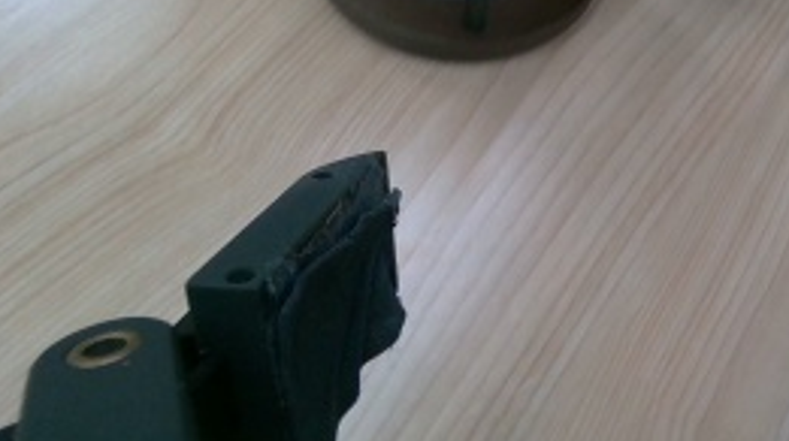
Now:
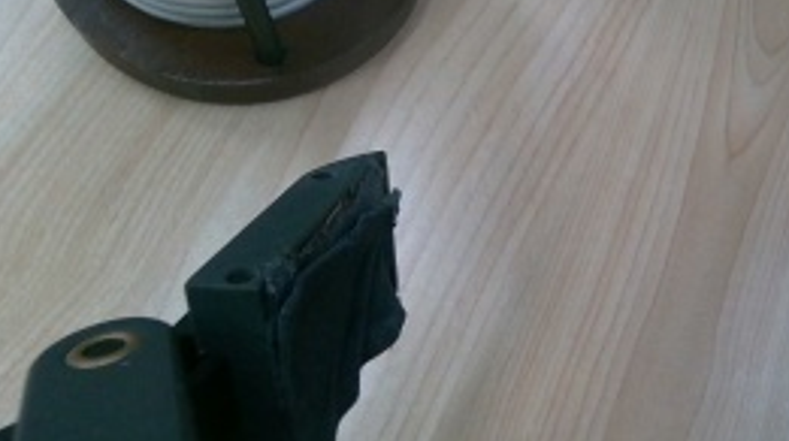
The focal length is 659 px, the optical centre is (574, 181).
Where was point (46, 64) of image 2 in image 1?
[289, 5]
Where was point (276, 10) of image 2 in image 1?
out of view
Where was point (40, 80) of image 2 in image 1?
[283, 16]
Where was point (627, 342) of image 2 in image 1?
[741, 320]
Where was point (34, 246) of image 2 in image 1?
[264, 146]
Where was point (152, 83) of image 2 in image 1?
[372, 32]
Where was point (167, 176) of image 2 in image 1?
[372, 109]
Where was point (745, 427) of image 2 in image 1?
out of view
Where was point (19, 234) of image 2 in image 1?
[254, 134]
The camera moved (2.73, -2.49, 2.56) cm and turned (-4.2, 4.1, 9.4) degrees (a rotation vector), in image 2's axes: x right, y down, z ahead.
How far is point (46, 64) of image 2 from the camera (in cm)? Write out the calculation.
Match in image 1: (289, 5)
Lens distortion: small
With the camera's turn undone = (289, 5) rotated by (4.2, -4.1, -9.4) degrees = (194, 1)
Disparity in x = 194 − 46 = 148 px
Pixels from centre = 194 − 574 = -380 px
Depth = (focal length × move right − pixels from centre × move ahead) / disparity = (659 × 2.73 − (-380) × 2.56) / 148 = (1799.07 − (-972.8)) / 148 = 2771.87 / 148 = 18.7 cm
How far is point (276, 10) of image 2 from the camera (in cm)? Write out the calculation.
Match in image 1: out of view, so can't triangulate
Depth ≈ 18.5 cm
